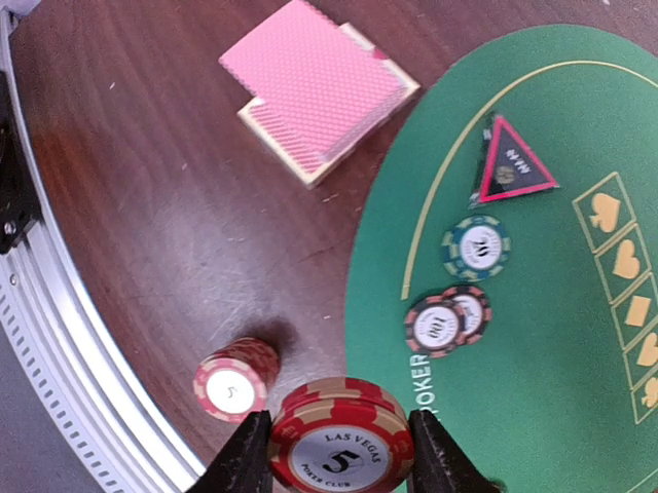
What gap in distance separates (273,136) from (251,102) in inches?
1.09

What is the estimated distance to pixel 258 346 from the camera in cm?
20.5

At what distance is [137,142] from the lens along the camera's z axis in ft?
0.720

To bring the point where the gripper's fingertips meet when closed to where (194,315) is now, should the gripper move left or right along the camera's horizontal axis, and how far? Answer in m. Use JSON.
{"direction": "left", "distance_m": 0.095}

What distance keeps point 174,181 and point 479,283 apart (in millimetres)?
214

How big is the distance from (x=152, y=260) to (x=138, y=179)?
0.195ft

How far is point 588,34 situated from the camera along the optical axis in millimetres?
205

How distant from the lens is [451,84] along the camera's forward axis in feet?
0.689

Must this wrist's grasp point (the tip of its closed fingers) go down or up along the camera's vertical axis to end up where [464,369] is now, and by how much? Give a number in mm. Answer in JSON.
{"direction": "down", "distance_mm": 29}

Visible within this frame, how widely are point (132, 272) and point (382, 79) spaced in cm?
20.8

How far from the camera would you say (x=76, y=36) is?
22.2cm

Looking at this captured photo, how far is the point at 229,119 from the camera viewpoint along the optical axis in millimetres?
217

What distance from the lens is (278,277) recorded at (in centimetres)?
21.7

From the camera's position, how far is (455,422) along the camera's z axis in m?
0.211

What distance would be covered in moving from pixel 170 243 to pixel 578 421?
33.9cm

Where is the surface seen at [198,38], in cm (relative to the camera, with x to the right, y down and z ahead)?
(-10.2, -15.5, 21.8)

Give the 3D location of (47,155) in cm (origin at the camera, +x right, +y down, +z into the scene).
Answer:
(-24.6, -7.6, 22.3)

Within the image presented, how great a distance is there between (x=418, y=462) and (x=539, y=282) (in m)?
0.189

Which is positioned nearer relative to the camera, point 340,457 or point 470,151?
point 340,457

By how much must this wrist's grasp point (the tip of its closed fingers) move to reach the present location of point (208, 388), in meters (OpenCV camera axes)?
(-0.070, 0.024, 0.077)

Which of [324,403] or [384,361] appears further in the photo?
[384,361]

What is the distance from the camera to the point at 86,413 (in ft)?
0.721

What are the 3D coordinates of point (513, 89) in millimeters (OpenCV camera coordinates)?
(127, -109, 208)

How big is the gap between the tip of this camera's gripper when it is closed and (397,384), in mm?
132

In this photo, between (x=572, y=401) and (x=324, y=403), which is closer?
(x=324, y=403)
